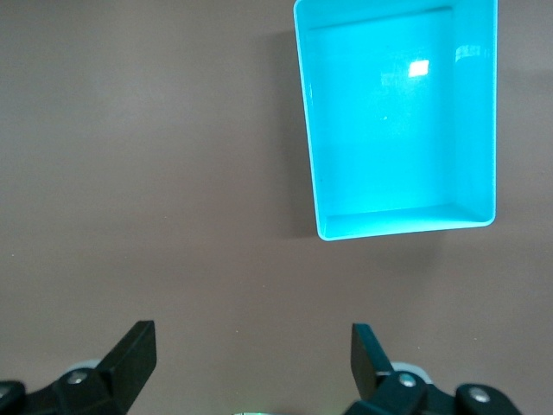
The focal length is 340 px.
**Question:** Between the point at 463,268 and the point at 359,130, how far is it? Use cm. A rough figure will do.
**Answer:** The distance of the point at 359,130 from the point at 463,268 is about 30 cm.

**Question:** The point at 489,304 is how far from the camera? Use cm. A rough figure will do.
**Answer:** From the lens, the point at 489,304 is about 58 cm away.

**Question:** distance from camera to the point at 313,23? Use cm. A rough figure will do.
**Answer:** From the viewpoint of this photo, the point at 313,23 is 49 cm away.

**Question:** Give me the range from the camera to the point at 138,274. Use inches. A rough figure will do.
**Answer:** The distance from the camera to the point at 138,274 is 25 in.

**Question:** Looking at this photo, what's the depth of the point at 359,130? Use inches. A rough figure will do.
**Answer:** Relative to the camera, the point at 359,130 sits at a depth of 21 in.

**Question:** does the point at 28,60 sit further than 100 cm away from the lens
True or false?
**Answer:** False.

